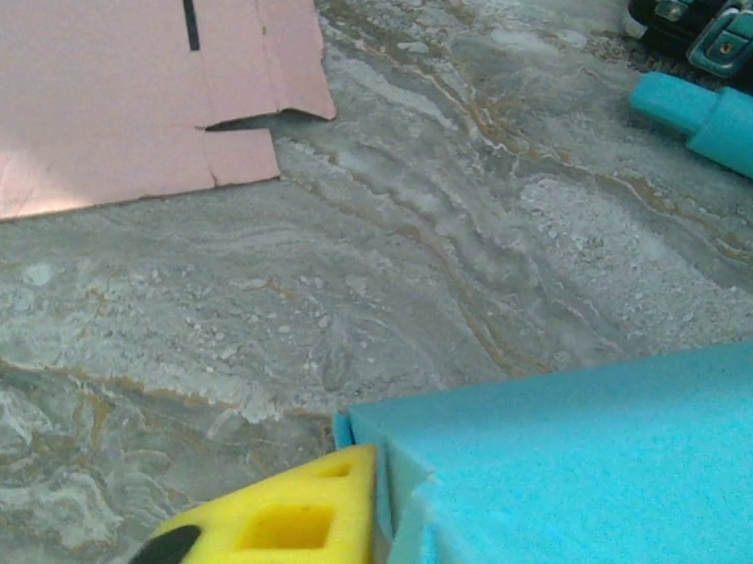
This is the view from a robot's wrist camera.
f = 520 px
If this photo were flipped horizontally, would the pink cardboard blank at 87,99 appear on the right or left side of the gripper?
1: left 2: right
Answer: 2
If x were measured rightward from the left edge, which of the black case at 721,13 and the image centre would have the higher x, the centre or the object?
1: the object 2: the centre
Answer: 1
